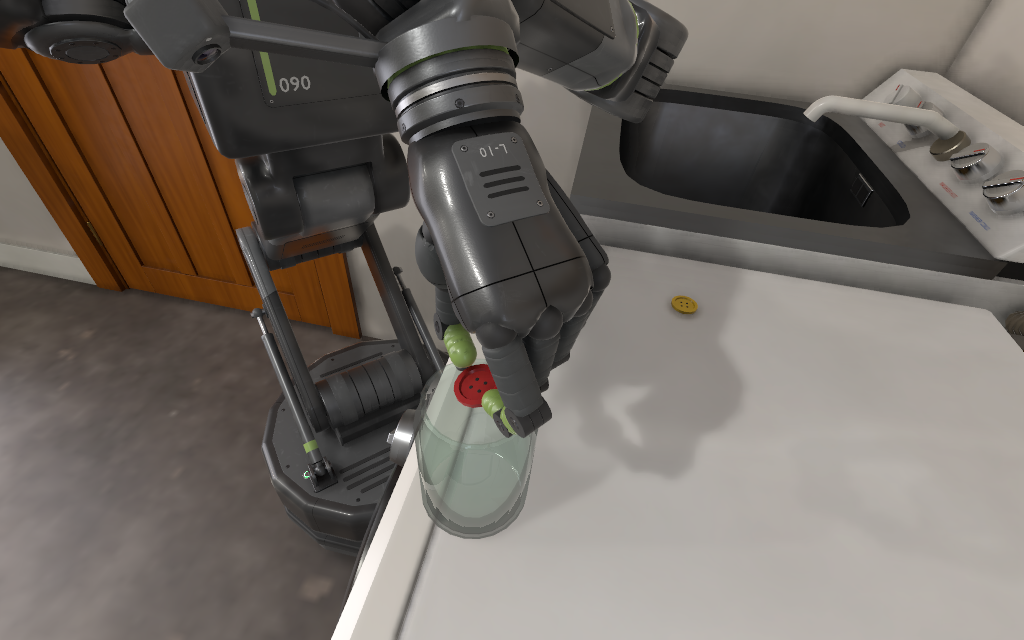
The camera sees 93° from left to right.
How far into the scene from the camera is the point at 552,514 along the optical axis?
342mm

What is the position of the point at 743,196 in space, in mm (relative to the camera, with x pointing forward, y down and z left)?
(1068, -273, -512)

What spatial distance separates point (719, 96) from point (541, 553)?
94.8 centimetres

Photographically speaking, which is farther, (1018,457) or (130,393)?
(130,393)

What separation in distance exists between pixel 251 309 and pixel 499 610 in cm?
171.8

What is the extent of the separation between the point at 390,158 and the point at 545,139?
1.523 ft

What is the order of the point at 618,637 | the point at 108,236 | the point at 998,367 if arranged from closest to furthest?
1. the point at 618,637
2. the point at 998,367
3. the point at 108,236

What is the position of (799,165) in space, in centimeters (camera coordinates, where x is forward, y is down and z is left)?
(96.9, -31.0, -57.7)

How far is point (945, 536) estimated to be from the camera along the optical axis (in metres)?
0.35

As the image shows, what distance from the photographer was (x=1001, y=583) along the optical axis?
32.7 cm

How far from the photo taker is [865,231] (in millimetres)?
583

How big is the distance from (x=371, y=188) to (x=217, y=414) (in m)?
1.03

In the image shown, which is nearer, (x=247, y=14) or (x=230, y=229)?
(x=247, y=14)

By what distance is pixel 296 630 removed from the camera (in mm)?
1033

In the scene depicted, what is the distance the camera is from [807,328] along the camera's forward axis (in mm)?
511

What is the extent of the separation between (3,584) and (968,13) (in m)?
2.21

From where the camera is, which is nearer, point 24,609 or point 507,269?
point 507,269

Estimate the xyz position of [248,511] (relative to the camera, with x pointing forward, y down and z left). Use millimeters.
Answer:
(1214, 482, 663)

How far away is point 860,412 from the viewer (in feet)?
1.41

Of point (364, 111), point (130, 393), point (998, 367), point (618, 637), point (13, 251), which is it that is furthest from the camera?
point (13, 251)

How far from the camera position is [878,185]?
72.2cm

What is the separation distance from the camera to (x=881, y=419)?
426 millimetres

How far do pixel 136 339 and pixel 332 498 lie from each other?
112.0cm
